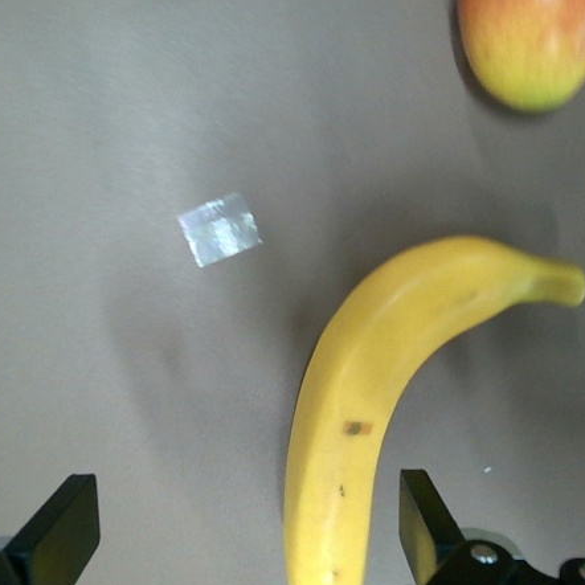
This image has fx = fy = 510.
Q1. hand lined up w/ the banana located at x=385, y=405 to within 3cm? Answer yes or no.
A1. No.

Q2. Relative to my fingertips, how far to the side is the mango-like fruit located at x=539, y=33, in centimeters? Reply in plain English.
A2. With respect to the gripper tips, the lateral displacement of the mango-like fruit located at x=539, y=33 is 9.6cm right.

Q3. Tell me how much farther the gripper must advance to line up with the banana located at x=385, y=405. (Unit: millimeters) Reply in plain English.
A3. Along the tool axis, the banana located at x=385, y=405 sits beyond the tool tip by 33mm.

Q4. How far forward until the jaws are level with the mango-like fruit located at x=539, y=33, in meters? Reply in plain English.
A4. Along the gripper's pointing direction, the mango-like fruit located at x=539, y=33 lies ahead of the fingertips by 0.020m.

